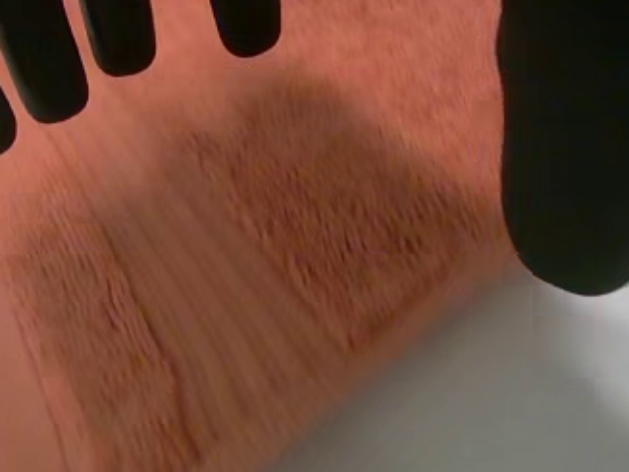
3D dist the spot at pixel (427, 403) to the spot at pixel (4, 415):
10.5cm.
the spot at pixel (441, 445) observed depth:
13.8cm.
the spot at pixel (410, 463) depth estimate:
13.9cm.
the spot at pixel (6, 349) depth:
19.3cm.
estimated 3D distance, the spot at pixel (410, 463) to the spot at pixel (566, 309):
4.0cm.
